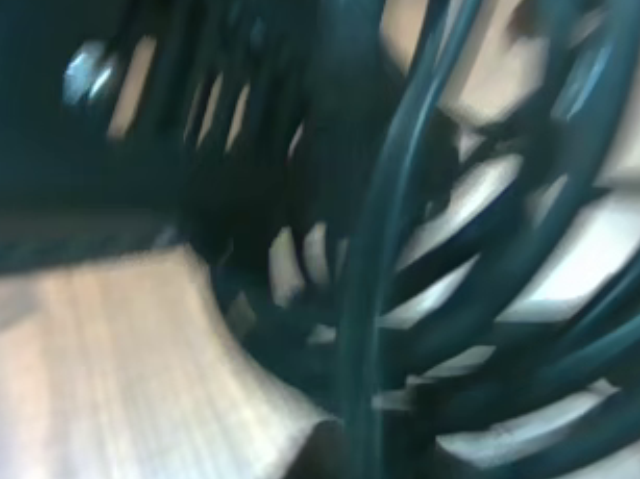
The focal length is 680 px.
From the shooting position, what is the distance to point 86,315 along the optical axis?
17.61 inches

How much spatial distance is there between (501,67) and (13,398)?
0.359 meters

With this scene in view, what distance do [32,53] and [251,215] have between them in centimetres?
4.0

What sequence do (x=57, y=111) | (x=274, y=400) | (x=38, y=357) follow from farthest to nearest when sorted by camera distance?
(x=38, y=357) → (x=274, y=400) → (x=57, y=111)

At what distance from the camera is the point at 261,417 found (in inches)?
12.92

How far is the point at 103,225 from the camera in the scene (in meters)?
0.089

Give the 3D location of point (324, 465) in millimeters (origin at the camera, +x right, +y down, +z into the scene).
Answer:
(1, 26, 80)

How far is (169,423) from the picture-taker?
13.94 inches

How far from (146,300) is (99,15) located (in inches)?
14.20

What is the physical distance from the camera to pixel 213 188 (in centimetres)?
9.6

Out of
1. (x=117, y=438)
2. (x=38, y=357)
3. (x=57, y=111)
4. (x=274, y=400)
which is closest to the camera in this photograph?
(x=57, y=111)

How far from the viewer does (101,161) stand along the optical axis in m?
0.082

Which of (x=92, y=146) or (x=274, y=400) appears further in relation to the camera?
(x=274, y=400)

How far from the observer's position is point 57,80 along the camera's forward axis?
0.250 ft

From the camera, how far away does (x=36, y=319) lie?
1.546 ft

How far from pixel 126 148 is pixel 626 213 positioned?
268 millimetres

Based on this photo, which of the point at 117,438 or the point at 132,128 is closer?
the point at 132,128

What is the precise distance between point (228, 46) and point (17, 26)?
3.1 centimetres

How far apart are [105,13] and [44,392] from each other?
0.383m

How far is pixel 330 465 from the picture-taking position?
80 millimetres

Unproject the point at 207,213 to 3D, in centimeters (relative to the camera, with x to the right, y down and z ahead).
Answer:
(-1.5, -0.4, 9.6)

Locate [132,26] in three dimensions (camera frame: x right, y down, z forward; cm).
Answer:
(-2.3, -2.6, 8.4)
